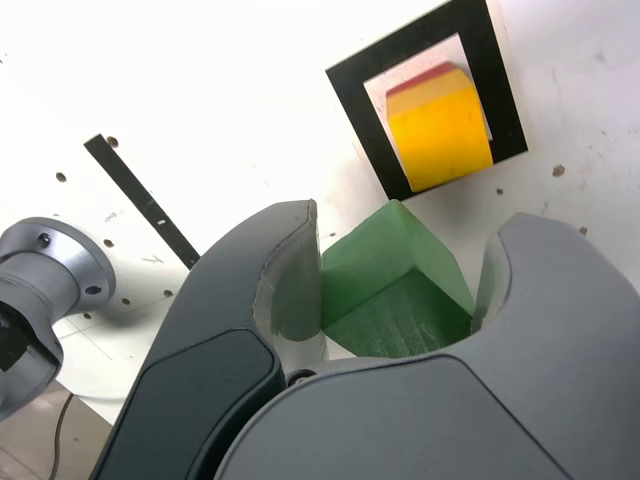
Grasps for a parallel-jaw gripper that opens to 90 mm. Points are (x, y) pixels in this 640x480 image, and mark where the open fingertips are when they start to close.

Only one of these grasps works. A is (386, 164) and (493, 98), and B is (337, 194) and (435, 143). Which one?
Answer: A

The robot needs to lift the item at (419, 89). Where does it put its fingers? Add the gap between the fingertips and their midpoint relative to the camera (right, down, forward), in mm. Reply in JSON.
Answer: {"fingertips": [[377, 145], [494, 101]], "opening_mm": 62, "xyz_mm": [62, -62, 206]}

